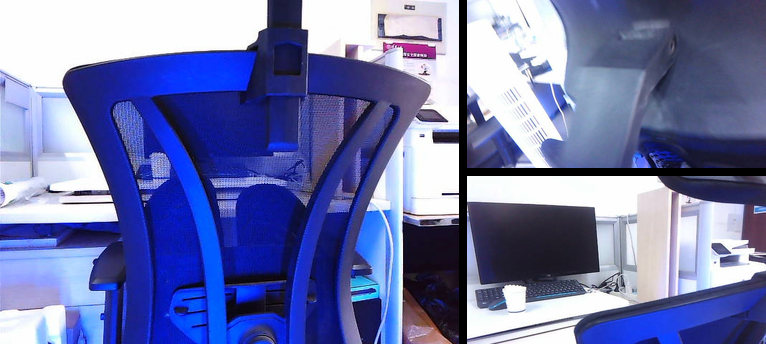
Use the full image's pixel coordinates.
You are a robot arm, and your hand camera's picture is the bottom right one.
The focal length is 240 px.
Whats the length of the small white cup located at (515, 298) About 10.0 cm, I think.
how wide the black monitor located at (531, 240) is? Something like 34.1 cm.
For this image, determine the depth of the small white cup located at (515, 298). Its depth is about 87.6 cm.
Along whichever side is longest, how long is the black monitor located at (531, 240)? 55.4 cm, roughly.
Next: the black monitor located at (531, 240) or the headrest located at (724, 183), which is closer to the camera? The headrest is in front.
